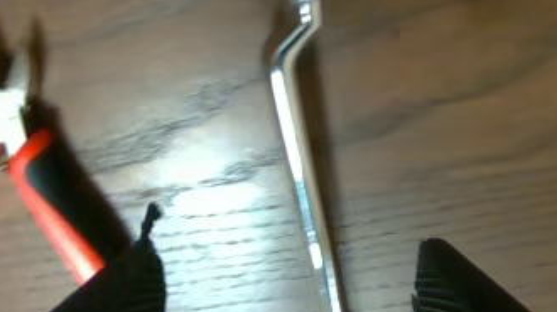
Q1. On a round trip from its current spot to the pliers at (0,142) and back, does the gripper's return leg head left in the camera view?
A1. no

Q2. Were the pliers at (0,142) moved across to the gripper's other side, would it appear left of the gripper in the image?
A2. no

